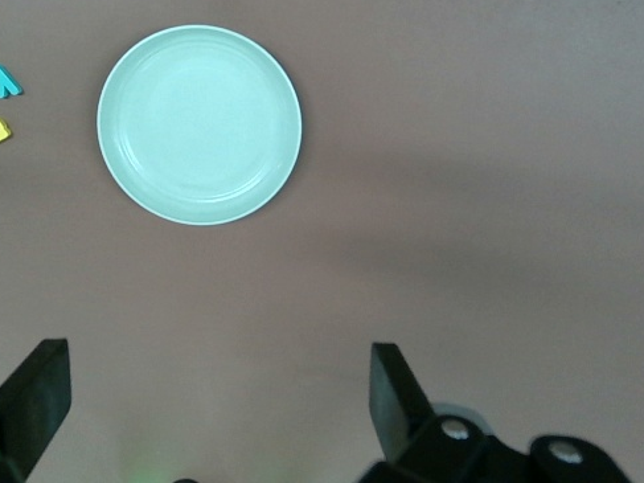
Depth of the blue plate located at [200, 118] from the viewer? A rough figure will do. Approx. 52 cm.
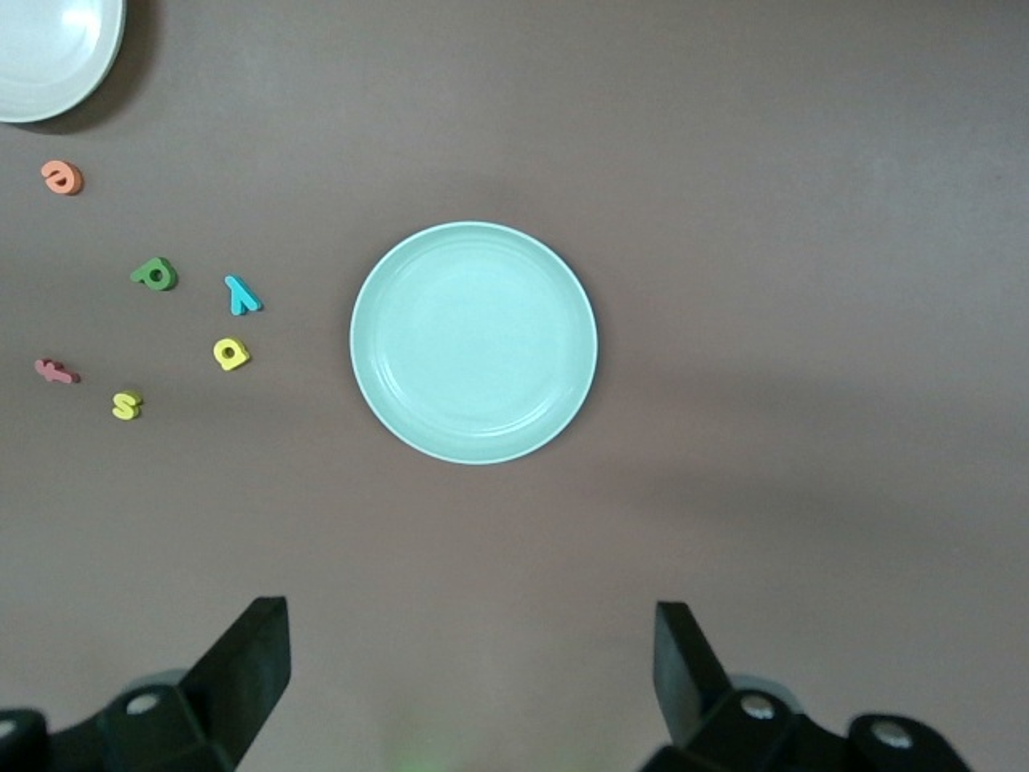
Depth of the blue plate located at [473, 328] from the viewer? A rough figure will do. Approx. 52 cm.
